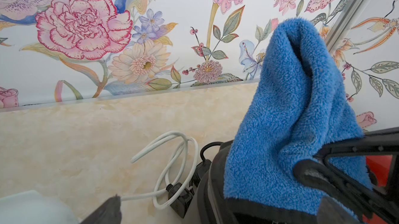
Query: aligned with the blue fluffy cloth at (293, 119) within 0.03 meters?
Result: nope
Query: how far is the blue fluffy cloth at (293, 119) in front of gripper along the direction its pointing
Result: approximately 0.05 meters
